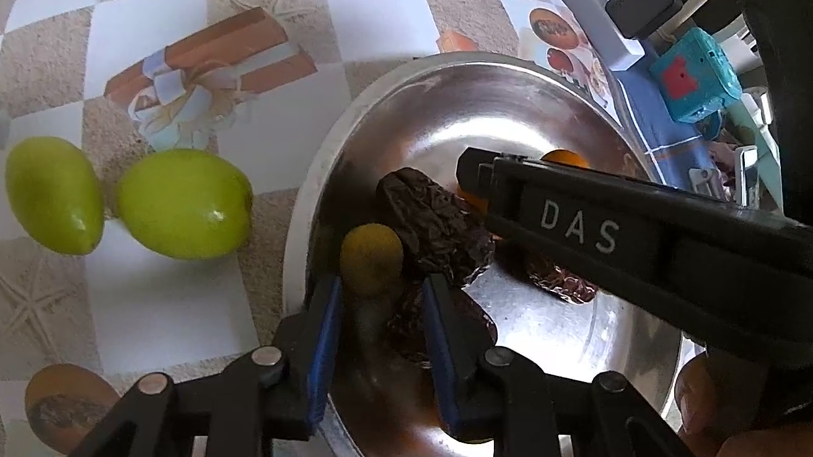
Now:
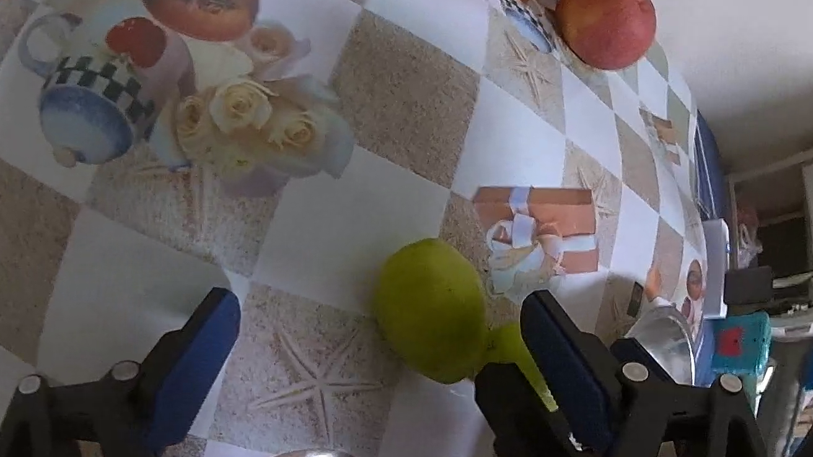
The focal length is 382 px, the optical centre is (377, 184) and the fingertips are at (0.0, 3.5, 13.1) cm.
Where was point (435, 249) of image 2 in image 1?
[26, 143]
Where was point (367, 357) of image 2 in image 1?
[54, 266]
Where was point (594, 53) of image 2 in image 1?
out of view
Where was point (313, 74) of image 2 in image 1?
out of view
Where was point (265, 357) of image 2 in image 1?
out of view
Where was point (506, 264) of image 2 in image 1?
[162, 123]
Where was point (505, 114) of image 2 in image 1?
[126, 13]
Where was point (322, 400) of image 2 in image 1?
[36, 317]
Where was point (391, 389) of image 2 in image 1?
[84, 289]
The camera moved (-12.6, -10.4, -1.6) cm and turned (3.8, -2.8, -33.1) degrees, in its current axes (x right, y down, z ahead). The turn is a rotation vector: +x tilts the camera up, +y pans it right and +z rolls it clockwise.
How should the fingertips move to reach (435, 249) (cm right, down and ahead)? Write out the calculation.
Match in image 1: (26, 143)
Lens distortion: too large to triangulate
Estimated depth ≈ 12.6 cm
Right of the camera = (x − centre x) × depth ÷ focal length = (435 − 377) × 12.6 ÷ 382 = 1.9 cm
Down from the camera = (y − centre y) × depth ÷ focal length = (249 − 184) × 12.6 ÷ 382 = 2.1 cm
From the fingertips = (right, down, depth) − fingertips = (1.9, 2.1, 12.6) − (0.0, 3.5, 13.1) = (1.9, -1.4, -0.5) cm
Between the fingers? maybe
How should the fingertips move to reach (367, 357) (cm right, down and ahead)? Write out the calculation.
Match in image 1: (54, 266)
Lens distortion: too large to triangulate
Estimated depth ≈ 13.7 cm
Right of the camera ≈ -0.4 cm
Down from the camera ≈ 6.7 cm
From the fingertips = (right, down, depth) − fingertips = (-0.4, 6.7, 13.7) − (0.0, 3.5, 13.1) = (-0.4, 3.2, 0.6) cm
Between the fingers? no
